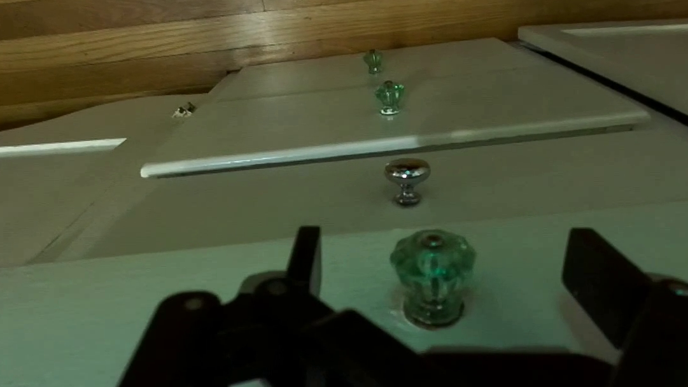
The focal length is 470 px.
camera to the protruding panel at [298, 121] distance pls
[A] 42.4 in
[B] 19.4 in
[B]

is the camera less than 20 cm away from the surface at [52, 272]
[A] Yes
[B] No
[B]

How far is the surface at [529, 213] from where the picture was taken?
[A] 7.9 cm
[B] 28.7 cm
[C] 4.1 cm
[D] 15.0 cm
[B]

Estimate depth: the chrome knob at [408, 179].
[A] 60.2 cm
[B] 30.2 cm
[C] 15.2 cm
[B]

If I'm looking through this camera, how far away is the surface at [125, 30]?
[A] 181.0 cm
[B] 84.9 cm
[B]

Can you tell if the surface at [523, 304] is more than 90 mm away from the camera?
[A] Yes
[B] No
[A]

